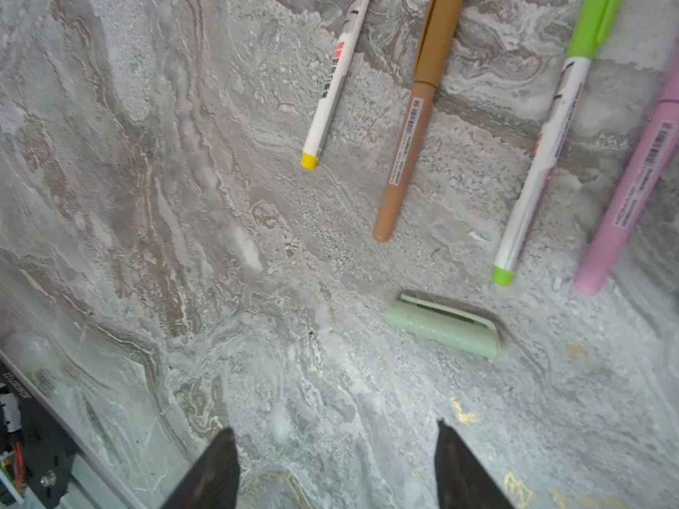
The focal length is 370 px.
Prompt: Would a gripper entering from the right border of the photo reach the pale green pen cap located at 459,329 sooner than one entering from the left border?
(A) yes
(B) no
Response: (A) yes

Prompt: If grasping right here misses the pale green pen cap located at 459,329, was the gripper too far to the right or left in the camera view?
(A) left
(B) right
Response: (A) left

